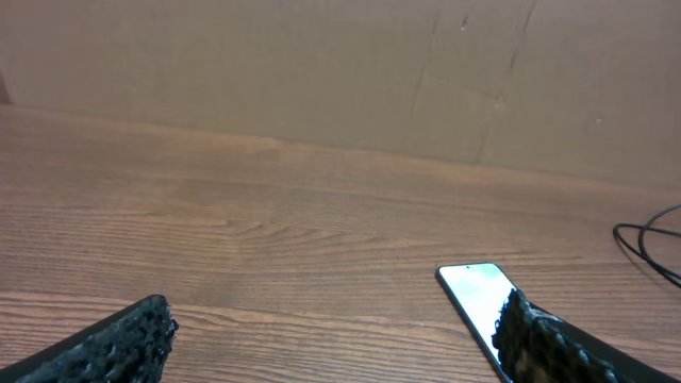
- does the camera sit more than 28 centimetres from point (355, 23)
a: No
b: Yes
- b
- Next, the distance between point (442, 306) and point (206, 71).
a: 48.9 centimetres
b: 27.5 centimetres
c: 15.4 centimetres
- a
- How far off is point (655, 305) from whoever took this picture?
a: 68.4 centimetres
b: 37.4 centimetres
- b
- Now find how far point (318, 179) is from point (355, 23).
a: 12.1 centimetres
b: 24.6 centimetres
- b
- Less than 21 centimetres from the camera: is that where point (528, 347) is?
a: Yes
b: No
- a
